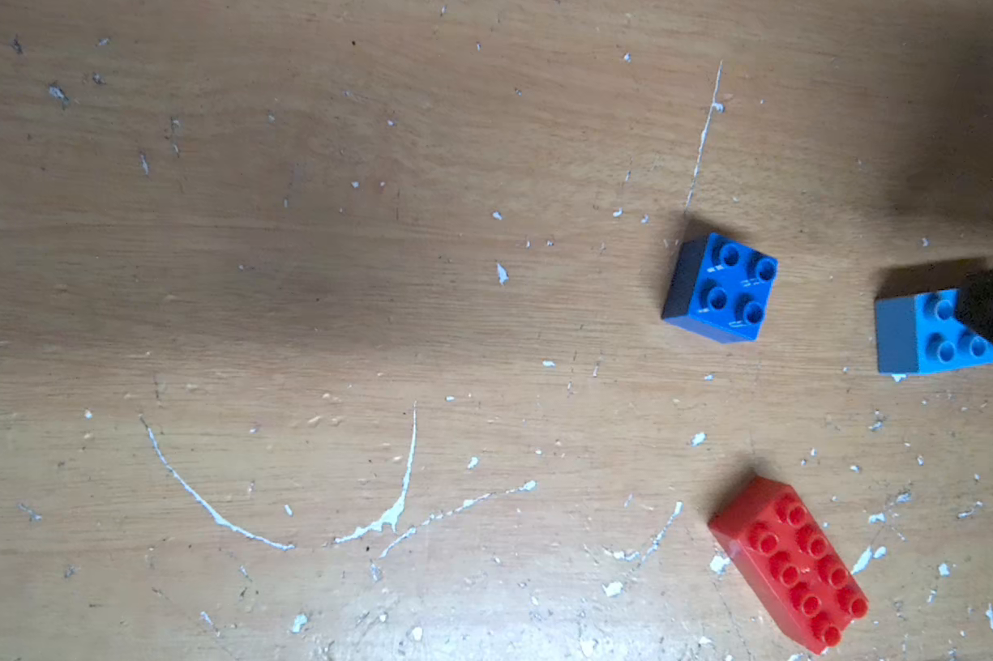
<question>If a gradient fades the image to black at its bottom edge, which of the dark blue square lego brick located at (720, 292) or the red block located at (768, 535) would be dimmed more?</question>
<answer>The red block.</answer>
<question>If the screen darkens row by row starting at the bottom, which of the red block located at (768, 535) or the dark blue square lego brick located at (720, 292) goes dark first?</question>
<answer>The red block.</answer>
